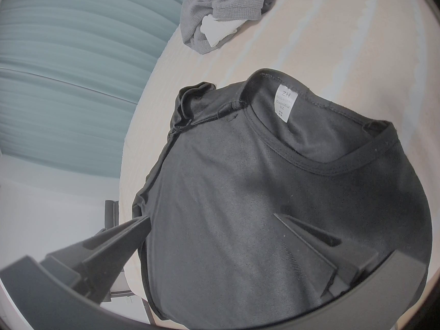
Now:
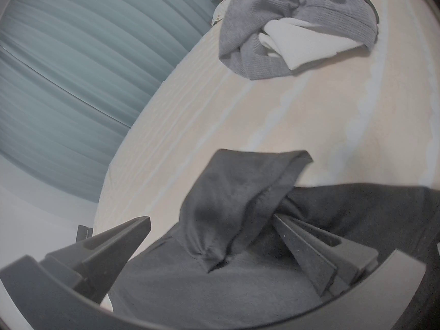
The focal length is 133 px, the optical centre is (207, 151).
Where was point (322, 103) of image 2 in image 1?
[221, 62]
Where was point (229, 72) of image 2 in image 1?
[194, 50]
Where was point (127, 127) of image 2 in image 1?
[134, 104]
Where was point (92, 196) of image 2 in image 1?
[114, 172]
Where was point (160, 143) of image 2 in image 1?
[160, 104]
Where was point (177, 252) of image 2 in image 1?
[168, 151]
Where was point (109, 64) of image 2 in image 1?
[107, 52]
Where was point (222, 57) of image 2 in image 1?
[185, 42]
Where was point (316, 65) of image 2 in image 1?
[228, 39]
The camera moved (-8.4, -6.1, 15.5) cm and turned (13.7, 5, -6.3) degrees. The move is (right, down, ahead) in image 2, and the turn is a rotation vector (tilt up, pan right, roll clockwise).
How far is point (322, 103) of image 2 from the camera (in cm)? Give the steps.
In image 1: (221, 62)
Lens distortion: too large to triangulate
Depth by eye ~ 9.3 cm
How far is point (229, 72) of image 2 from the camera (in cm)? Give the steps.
In image 1: (194, 50)
Lens distortion: too large to triangulate
Depth by eye ~ 23.7 cm
